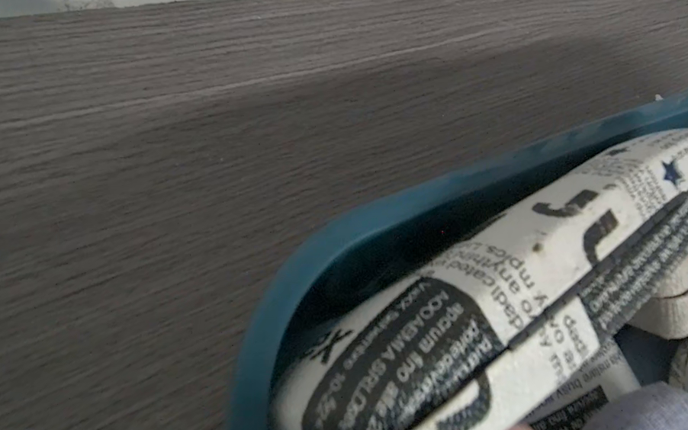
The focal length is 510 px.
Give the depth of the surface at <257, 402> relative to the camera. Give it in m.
0.102
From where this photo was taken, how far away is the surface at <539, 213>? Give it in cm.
12.5
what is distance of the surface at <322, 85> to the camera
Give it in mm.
236
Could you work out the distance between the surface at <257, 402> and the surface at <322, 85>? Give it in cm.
16.2
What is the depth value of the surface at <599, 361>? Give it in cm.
17.4
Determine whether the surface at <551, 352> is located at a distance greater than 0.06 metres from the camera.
Yes.
